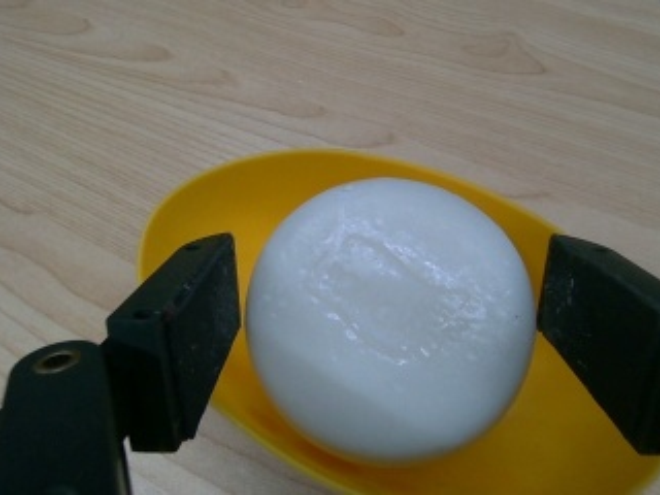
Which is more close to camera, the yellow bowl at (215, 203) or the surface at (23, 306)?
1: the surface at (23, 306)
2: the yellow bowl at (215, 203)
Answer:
2
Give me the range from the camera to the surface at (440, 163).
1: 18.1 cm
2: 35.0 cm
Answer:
1
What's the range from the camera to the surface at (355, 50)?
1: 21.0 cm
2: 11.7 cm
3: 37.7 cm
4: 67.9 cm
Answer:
1
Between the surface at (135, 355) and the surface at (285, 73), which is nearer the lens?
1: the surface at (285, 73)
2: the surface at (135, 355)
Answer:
2
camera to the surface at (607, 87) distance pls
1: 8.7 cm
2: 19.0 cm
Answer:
2
